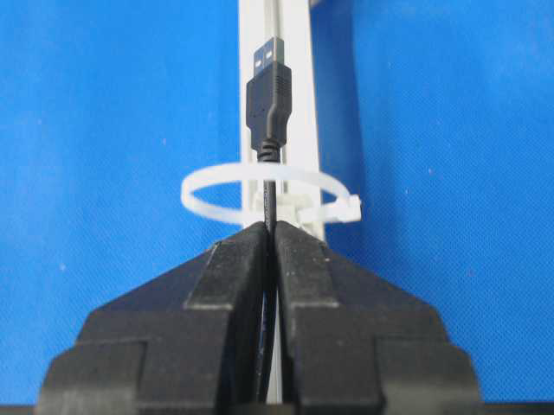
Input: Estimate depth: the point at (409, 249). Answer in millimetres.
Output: approximately 224 millimetres
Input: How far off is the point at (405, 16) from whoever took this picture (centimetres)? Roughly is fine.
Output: approximately 27 centimetres
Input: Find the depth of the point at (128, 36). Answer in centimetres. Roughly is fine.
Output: approximately 27 centimetres
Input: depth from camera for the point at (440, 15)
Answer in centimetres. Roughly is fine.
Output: approximately 27 centimetres
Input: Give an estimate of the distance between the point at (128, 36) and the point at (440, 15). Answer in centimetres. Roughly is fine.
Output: approximately 15 centimetres
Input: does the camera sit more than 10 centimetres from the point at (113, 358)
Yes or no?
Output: no
